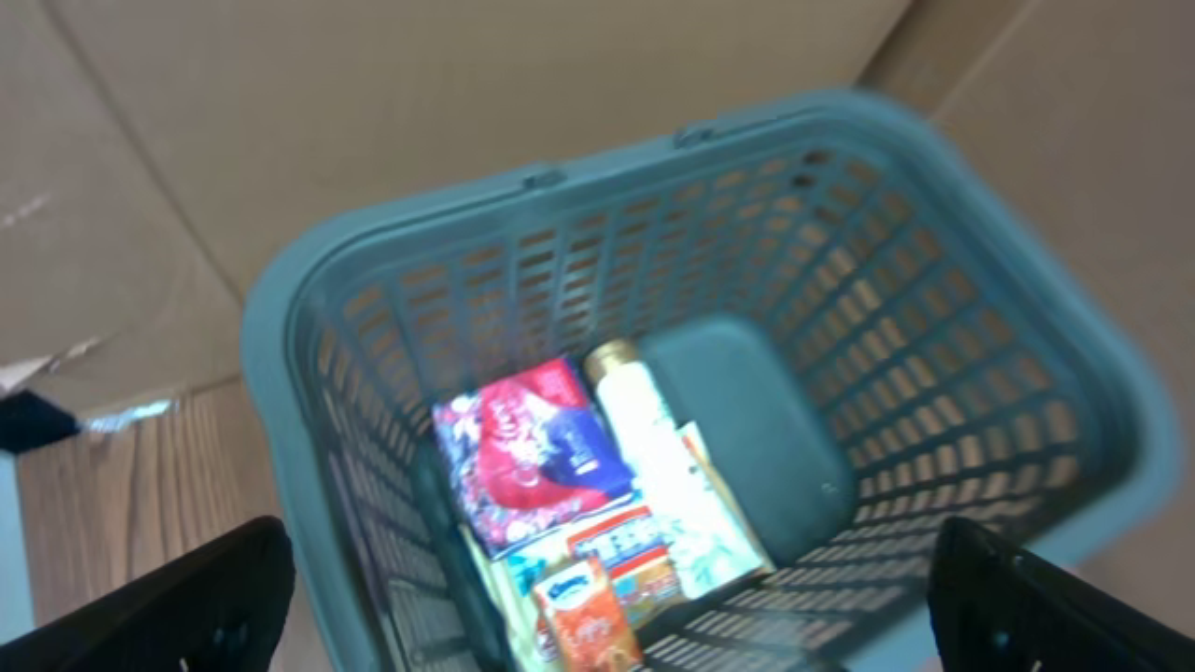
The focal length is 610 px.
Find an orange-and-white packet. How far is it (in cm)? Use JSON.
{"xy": [574, 594], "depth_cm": 41.4}
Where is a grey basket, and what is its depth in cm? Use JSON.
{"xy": [798, 221], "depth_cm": 49.2}
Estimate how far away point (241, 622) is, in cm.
7.2
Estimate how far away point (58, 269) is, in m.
0.370
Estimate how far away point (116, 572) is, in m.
0.458
